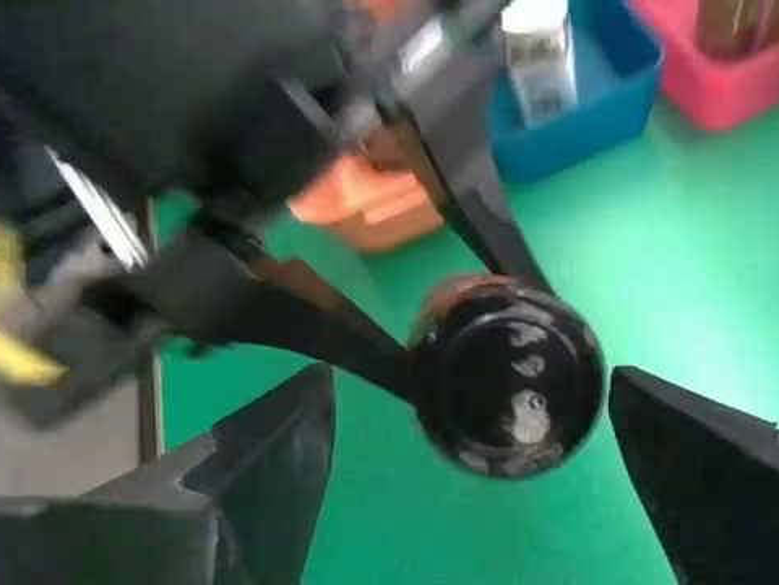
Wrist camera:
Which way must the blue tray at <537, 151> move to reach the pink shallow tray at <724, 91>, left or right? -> Right.
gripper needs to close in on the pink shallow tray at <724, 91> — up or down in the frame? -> Up.
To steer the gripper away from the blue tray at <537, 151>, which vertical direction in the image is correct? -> Down.
